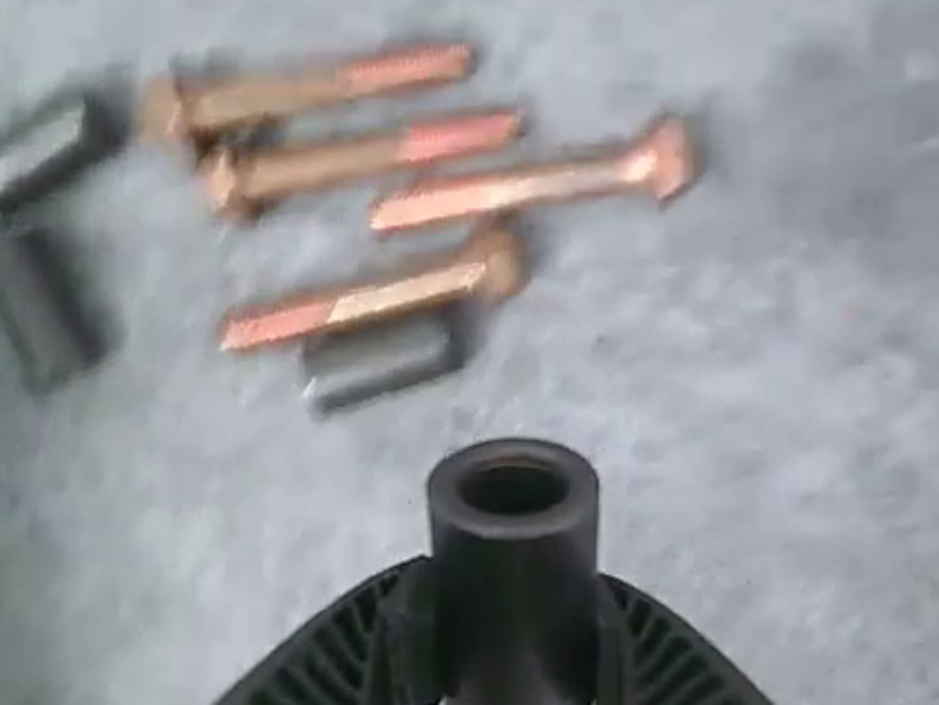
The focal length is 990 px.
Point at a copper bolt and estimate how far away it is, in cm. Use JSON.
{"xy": [480, 268], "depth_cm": 22.8}
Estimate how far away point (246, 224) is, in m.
0.233
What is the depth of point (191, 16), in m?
0.238
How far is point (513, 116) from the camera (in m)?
0.231
